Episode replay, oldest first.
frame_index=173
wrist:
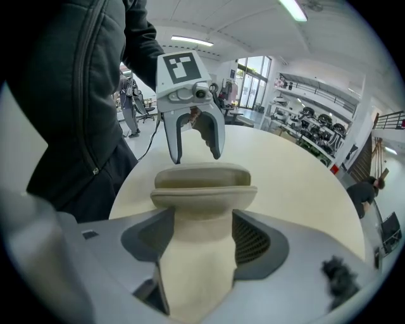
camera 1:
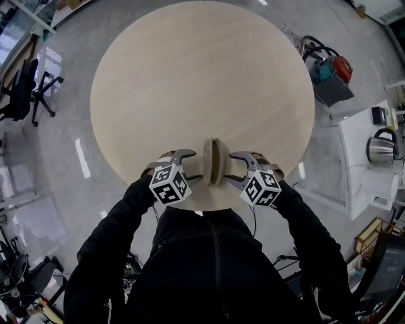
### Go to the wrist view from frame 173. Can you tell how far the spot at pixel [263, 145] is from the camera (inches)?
17

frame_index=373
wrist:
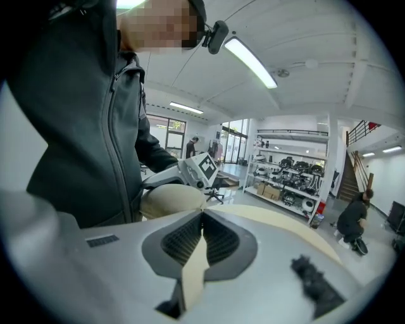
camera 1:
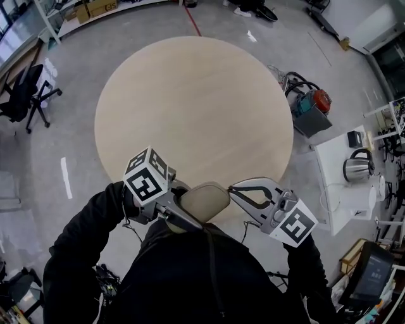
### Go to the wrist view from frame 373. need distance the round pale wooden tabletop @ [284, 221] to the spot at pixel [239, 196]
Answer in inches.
88

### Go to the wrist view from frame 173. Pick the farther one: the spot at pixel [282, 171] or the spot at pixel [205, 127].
spot at pixel [282, 171]

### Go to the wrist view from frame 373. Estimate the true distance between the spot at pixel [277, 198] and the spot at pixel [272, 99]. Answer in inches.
101

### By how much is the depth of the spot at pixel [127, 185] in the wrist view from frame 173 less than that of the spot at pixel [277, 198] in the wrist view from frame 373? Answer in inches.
70

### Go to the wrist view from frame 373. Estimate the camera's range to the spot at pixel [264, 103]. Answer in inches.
96

